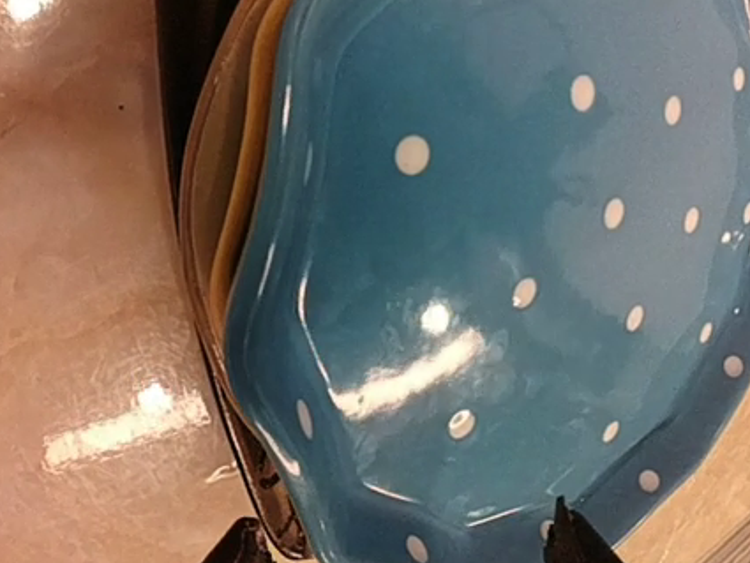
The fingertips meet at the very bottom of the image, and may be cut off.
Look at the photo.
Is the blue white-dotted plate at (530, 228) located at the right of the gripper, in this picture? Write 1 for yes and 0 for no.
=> 1
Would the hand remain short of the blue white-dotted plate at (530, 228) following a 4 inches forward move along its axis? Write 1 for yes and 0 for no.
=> 0
